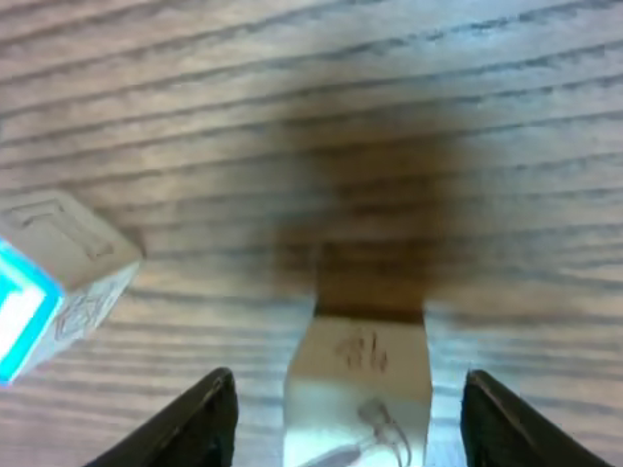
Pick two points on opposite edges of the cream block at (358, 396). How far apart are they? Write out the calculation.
True span ≈ 2.9 cm
Edge pixels: (285, 395), (430, 398)
Span in pixels = √((430 − 285)² + (398 − 395)²) = 145 px
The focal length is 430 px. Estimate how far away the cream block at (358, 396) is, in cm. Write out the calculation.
Depth = focal length × true span / span in pixels = 430 × 2.9 / 145 = 8.6 cm
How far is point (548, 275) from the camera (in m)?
0.106
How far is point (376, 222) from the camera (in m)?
0.108
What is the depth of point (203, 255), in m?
0.116
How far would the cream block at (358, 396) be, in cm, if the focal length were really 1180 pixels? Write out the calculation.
Depth = focal length × true span / span in pixels = 1180 × 2.9 / 145 = 23.6 cm
